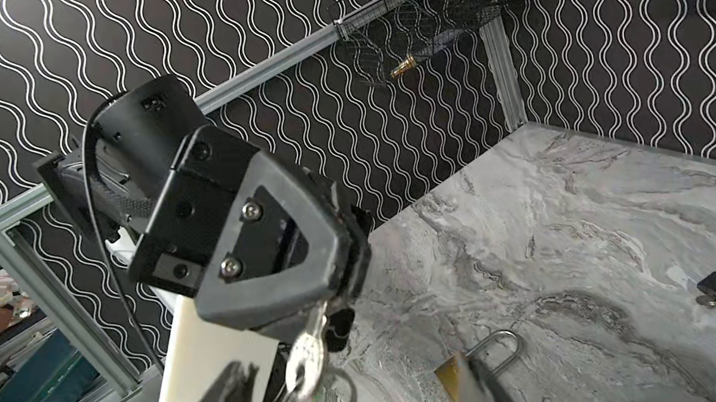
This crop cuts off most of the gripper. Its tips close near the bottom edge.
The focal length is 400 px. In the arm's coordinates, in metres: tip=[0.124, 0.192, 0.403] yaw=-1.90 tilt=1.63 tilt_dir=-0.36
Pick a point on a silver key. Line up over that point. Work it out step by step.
Silver key: pixel (307, 352)
Going straight down, the gripper lands: below the image
Error right in the image ≈ -0.013 m
Error up in the image ≈ 0.014 m
Image right, in the arm's axes = (cos(yaw), sin(yaw)) = (cos(-1.90), sin(-1.90)) = (-0.323, -0.946)
Image up, in the arm's axes = (-sin(yaw), cos(yaw)) = (0.946, -0.323)
Move = error right × image right + error up × image up = -0.013 × (-0.323, -0.946) + 0.014 × (0.946, -0.323) = (0.017, 0.008) m
Goal = tip + move = (0.124, 0.192) + (0.017, 0.008) = (0.141, 0.200) m
Distance to move = √(0.017² + 0.008²) = 0.019 m
Lined up to begin with (within 0.02 m)? 0.019 < 0.02, so yes
